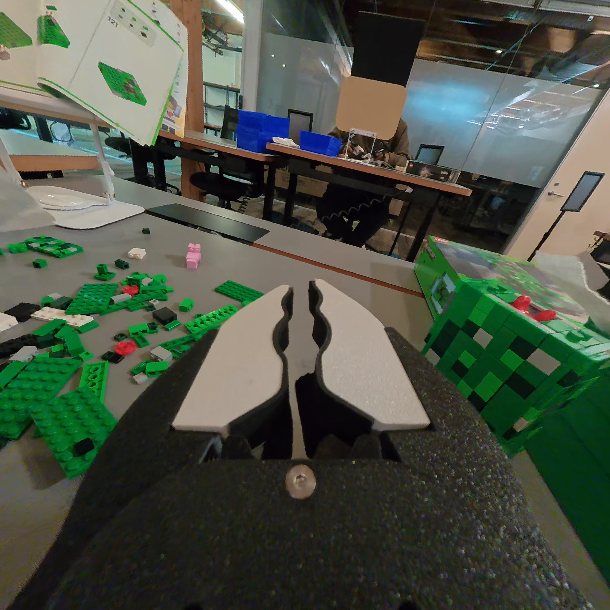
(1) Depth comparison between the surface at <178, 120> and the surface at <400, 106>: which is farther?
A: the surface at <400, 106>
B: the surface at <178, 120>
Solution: A: the surface at <400, 106>
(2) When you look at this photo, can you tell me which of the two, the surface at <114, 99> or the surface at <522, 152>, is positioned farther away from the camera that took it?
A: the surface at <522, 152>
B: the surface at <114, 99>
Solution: A: the surface at <522, 152>
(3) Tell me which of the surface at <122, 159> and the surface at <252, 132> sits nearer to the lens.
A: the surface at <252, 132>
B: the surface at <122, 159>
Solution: A: the surface at <252, 132>
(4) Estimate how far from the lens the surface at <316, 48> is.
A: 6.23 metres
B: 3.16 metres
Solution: B: 3.16 metres
